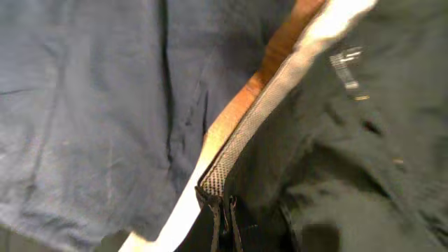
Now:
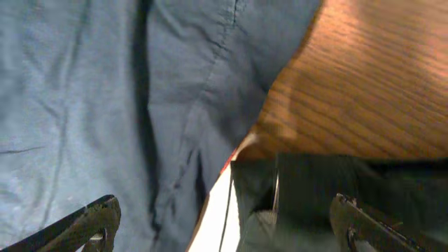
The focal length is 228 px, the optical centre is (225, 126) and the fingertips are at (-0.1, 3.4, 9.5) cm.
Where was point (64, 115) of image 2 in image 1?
[64, 54]
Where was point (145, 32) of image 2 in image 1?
out of view
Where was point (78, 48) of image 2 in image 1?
out of view
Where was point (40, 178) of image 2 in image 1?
[28, 124]
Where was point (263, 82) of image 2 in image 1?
[266, 37]
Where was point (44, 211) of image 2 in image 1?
[35, 157]
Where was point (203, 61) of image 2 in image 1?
[220, 12]
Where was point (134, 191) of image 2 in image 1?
[150, 130]
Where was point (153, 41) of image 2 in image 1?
out of view
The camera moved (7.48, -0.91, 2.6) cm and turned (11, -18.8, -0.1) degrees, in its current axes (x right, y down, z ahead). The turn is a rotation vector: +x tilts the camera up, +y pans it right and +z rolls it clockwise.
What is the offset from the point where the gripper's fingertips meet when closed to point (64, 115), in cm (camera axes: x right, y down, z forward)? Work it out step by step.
Match in image 1: (64, 54)
Lens distortion: small
Corrected for the turn = (64, 54) rotated by (-11, 18.8, 0.1) degrees = (161, 107)
Shift in x = 161 - 64 = 97 px
Pixels from centre = 161 - 225 = -64 px
Depth = (focal length × move right - pixels from centre × move ahead) / shift = (228 × 7.48 - (-64) × 2.6) / 97 = (1705.44 - (-166.4)) / 97 = 1871.84 / 97 = 19.3 cm
Right of the camera ≈ -13.8 cm
Down from the camera ≈ -1.0 cm
From the fingertips = (right, down, depth) - fingertips = (-13.8, -1.0, 19.3) - (-0.1, 3.4, 9.5) = (-13.7, -4.4, 9.8) cm
Between the fingers? no
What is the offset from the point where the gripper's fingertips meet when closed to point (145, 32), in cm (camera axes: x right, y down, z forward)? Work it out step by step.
Match in image 1: out of view, so can't triangulate
Estimated depth ≈ 16.6 cm
Right of the camera = (x - centre x) × depth / focal length = (145 - 225) × 16.6 / 228 = -5.8 cm
Down from the camera = (y - centre y) × depth / focal length = (32 - 126) × 16.6 / 228 = -6.8 cm
From the fingertips = (right, down, depth) - fingertips = (-5.8, -6.8, 16.6) - (-0.1, 3.4, 9.5) = (-5.7, -10.2, 7.1) cm
Between the fingers? no
